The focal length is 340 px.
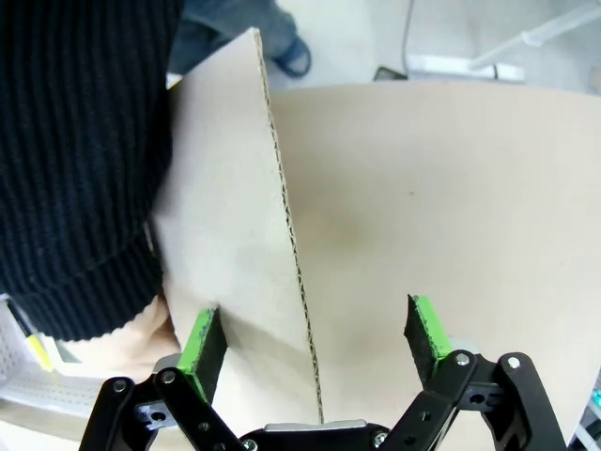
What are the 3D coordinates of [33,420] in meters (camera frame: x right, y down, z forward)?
(-0.296, 0.207, 0.252)

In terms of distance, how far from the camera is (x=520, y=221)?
28.0 centimetres

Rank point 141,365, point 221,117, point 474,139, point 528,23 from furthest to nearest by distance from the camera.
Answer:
point 528,23 > point 474,139 > point 141,365 > point 221,117

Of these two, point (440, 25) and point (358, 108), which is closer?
point (358, 108)

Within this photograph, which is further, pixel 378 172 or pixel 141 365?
pixel 378 172

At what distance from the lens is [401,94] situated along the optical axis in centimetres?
26.5

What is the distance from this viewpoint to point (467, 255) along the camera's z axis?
0.290 meters

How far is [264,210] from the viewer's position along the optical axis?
4.73 inches

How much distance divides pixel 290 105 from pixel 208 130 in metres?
0.161

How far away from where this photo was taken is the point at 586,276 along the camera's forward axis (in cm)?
28.7

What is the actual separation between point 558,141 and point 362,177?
0.206m

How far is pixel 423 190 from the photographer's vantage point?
0.921 ft

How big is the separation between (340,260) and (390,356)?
0.112 meters

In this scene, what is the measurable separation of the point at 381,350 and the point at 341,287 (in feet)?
0.261

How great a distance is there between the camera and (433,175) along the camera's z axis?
0.278 m

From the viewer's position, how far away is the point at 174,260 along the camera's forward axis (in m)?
0.166

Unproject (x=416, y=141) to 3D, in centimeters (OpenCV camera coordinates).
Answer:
(9.8, -7.7, 27.3)

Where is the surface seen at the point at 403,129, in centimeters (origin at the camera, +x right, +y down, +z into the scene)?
(8.6, -8.7, 27.1)

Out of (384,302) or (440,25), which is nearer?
(384,302)

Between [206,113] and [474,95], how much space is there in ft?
0.804

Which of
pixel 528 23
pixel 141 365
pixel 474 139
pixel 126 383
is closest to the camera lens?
pixel 126 383

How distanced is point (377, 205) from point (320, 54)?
1038mm

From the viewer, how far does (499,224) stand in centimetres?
28.2
